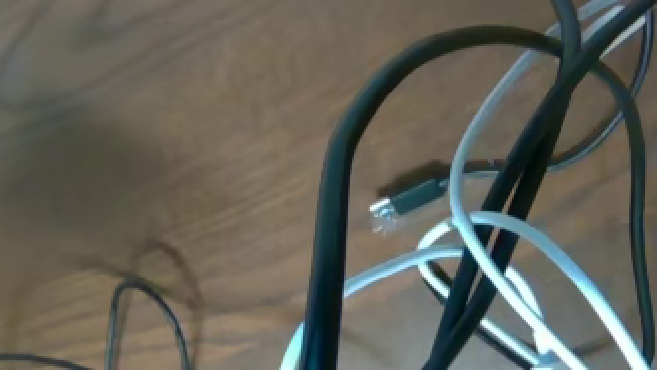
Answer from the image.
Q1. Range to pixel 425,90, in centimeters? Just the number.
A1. 37.0

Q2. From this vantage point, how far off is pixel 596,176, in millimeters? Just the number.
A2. 335

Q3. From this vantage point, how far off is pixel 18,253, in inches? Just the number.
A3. 18.8

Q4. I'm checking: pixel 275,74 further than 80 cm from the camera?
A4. No.

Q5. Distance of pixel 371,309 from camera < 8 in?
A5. No.

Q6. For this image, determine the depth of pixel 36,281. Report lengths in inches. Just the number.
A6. 18.5

